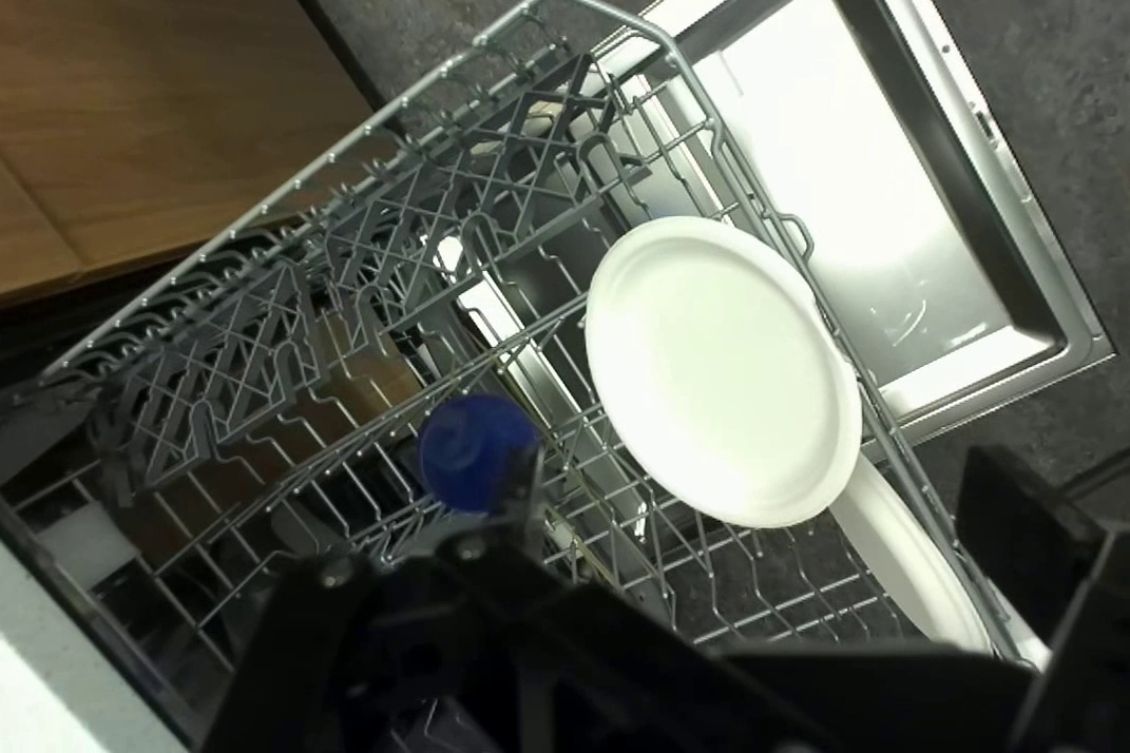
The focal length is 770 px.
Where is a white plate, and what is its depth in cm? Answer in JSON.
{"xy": [721, 369], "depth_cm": 42.5}
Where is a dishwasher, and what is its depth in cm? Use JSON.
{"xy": [182, 448], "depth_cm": 47.3}
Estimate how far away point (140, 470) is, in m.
0.486
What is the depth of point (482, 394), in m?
0.515
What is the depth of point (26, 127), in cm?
52.4
